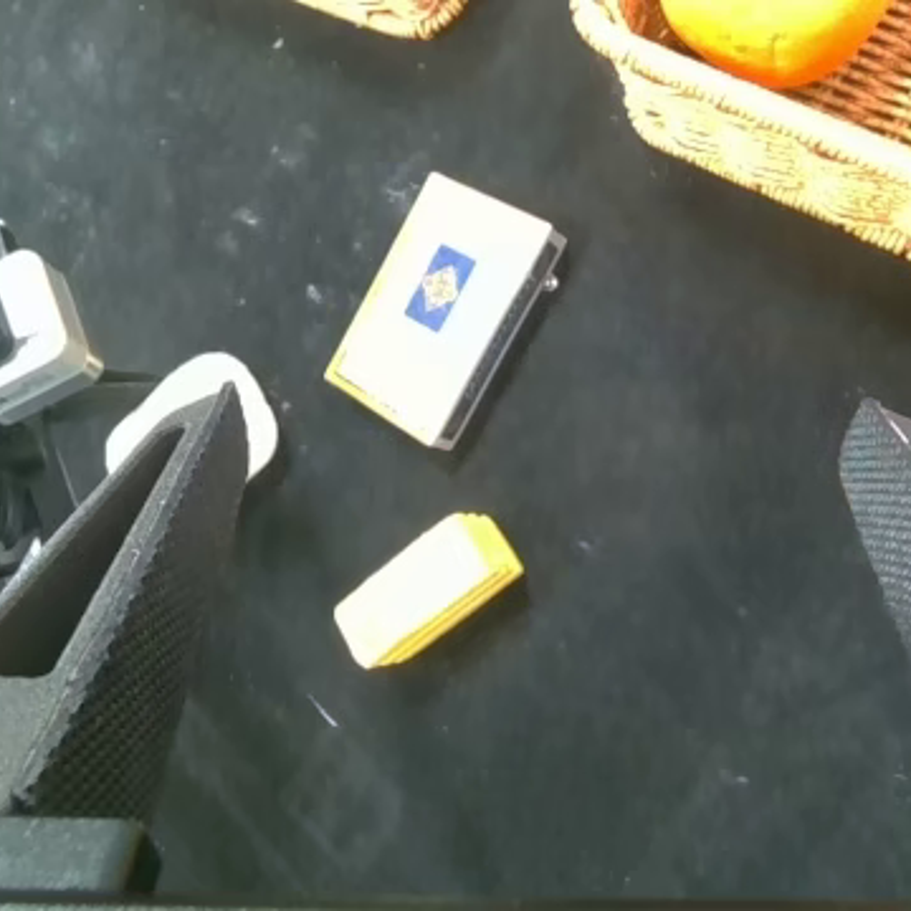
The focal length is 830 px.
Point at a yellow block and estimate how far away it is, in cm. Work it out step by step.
Pixel: (426, 590)
Edges: (349, 649), (502, 532)
Size in pixels = √((502 - 349)² + (649 - 532)²) = 193 px
Actual size ≈ 7.2 cm
Distance = focal length × actual size / size in pixels = 830 × 7.2 / 193 = 31.0 cm
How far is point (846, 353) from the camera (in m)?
0.279
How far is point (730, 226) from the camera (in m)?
0.302
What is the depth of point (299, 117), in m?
0.396
